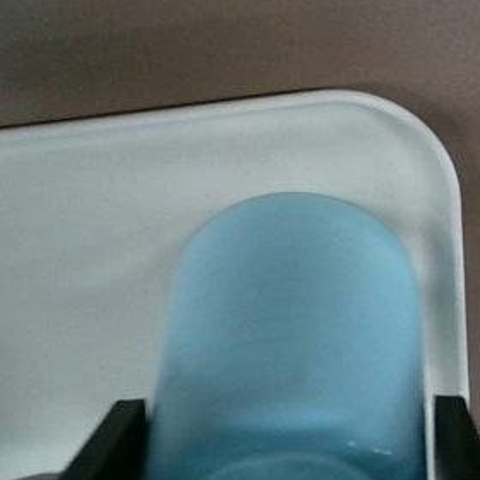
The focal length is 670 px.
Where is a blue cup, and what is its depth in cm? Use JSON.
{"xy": [285, 462], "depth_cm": 12.2}
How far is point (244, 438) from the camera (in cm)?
12.3
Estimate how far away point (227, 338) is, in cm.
14.4
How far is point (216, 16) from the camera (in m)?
0.17
